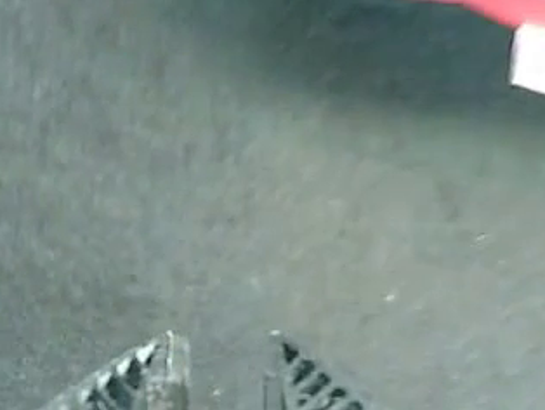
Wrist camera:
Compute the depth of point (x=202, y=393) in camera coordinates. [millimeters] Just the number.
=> 160
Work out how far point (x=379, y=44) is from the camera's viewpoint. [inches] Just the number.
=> 7.6
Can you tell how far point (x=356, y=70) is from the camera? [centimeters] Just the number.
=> 18.9
